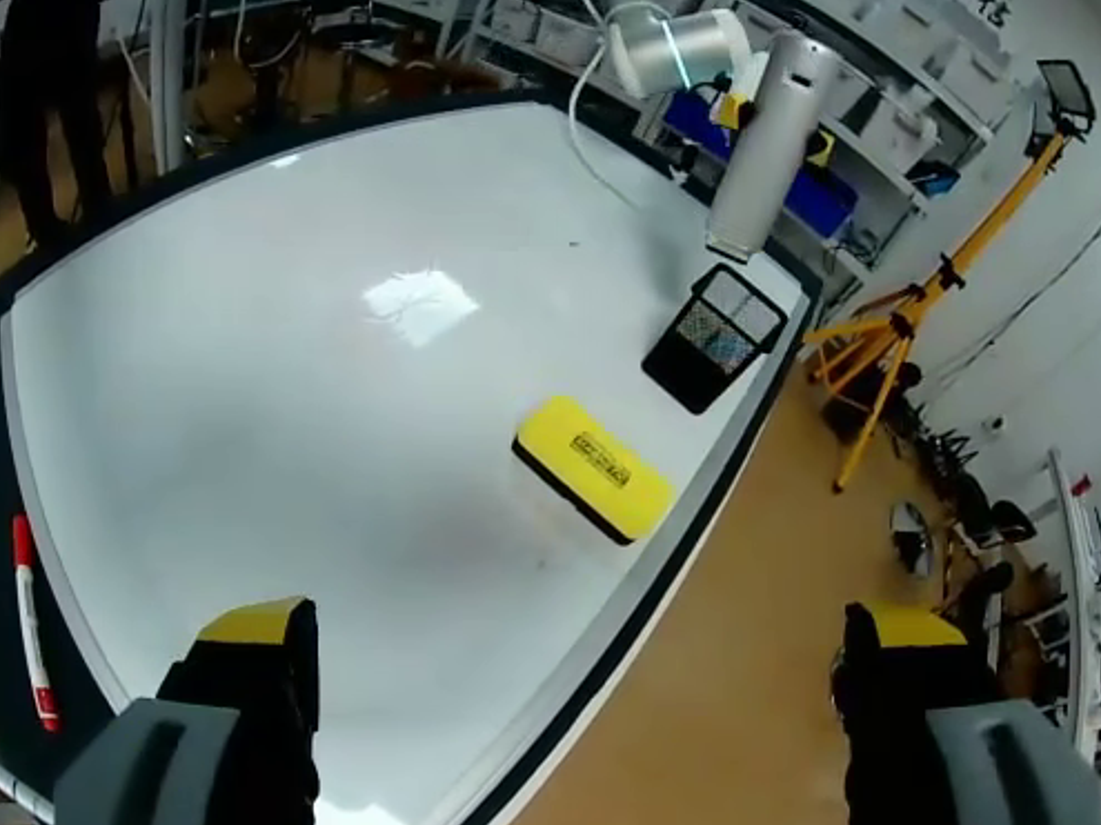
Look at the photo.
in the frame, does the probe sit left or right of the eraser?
Right
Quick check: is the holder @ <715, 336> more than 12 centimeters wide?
No
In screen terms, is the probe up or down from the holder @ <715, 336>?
Up
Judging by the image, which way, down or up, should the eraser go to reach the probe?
Up
